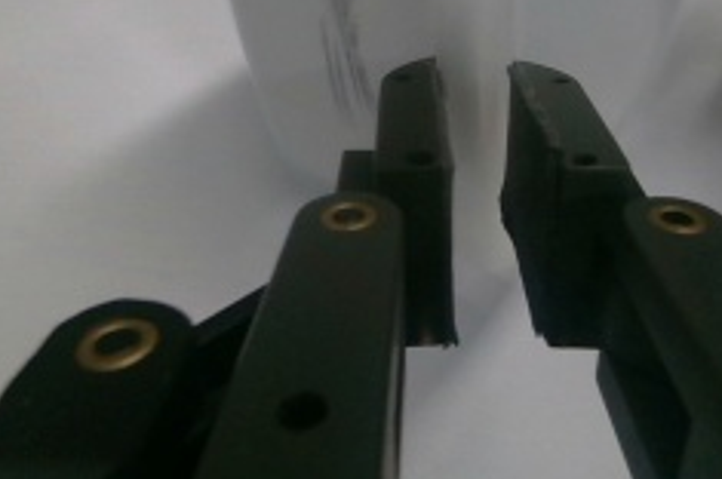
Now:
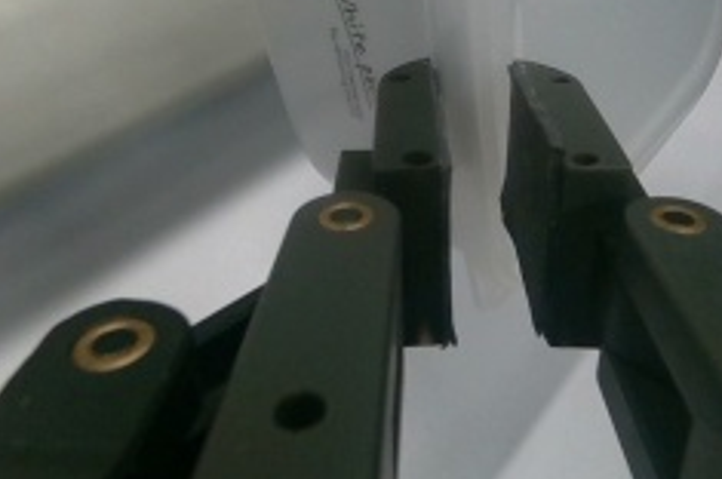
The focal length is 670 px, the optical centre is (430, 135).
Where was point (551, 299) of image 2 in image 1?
on the gripper
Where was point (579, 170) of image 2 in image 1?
on the gripper
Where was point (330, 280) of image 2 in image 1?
on the gripper
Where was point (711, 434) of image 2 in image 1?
on the gripper
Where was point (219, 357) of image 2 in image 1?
on the gripper
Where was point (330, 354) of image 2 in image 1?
on the gripper
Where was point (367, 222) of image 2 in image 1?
on the gripper
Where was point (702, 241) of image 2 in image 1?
on the gripper
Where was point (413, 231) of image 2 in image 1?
on the gripper
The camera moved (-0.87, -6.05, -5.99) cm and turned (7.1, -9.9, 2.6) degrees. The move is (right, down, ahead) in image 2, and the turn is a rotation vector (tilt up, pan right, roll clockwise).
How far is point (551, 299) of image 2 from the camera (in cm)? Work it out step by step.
In image 1: it moves with the camera, so can't triangulate
Depth ~ 8.8 cm
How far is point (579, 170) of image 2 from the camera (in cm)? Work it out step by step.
In image 1: it moves with the camera, so can't triangulate
Depth ~ 8.1 cm
